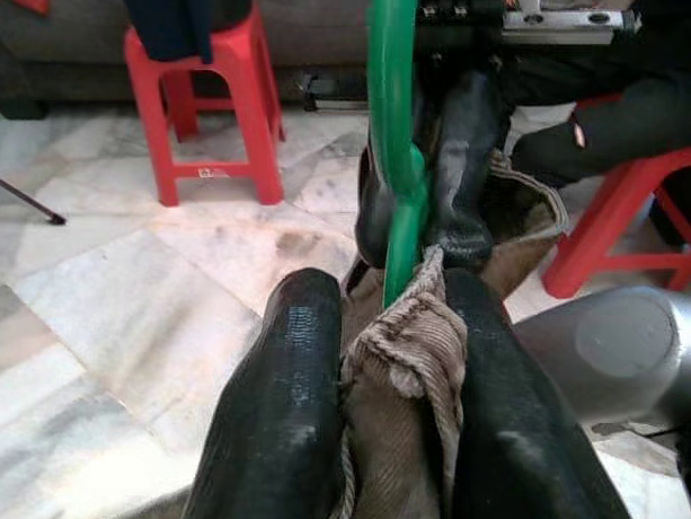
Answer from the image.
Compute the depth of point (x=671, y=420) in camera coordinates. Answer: It's about 25.1 cm away.
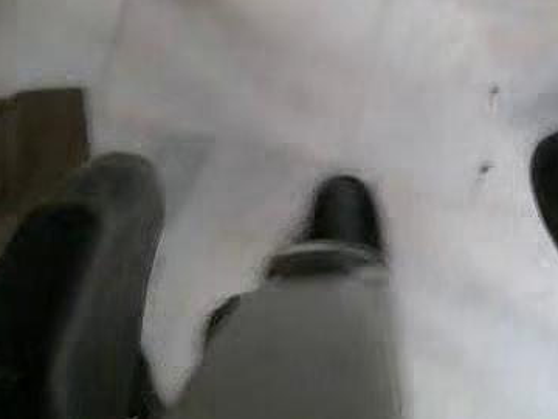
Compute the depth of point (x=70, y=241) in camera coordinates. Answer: It's about 6.9 cm away.
